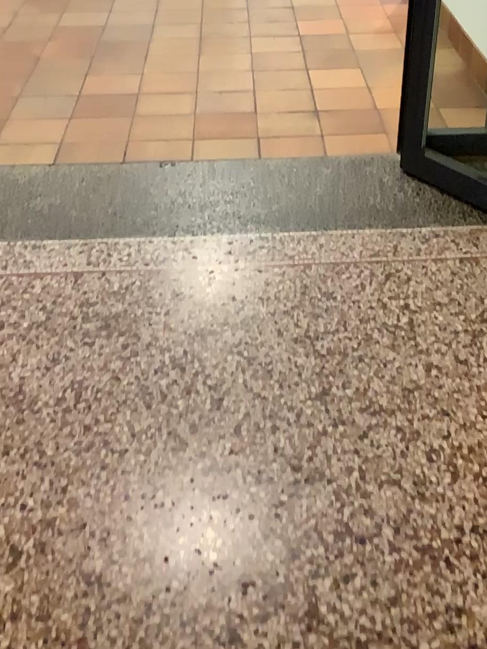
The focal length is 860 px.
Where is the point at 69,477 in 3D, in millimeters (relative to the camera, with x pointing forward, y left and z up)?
(1910, 375, -330)

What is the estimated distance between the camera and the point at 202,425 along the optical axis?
2.03 m

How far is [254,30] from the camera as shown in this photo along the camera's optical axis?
432cm

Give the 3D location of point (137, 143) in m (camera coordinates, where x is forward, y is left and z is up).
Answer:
(3.26, 0.40, 0.69)

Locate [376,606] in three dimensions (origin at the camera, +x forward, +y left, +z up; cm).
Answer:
(162, -25, -52)

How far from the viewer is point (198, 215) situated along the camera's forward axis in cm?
280

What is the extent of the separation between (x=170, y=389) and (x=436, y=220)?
1120mm

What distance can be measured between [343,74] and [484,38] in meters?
0.64

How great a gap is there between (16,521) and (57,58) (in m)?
2.81

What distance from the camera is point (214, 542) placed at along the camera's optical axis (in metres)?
1.75

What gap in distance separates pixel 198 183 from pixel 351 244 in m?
0.65

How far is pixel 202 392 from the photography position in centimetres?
212

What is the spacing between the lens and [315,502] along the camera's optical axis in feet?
5.99

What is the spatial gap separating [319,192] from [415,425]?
1150 mm

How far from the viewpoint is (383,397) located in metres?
2.08

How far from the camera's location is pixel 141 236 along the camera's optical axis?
107 inches

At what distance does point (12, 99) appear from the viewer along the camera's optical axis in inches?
144
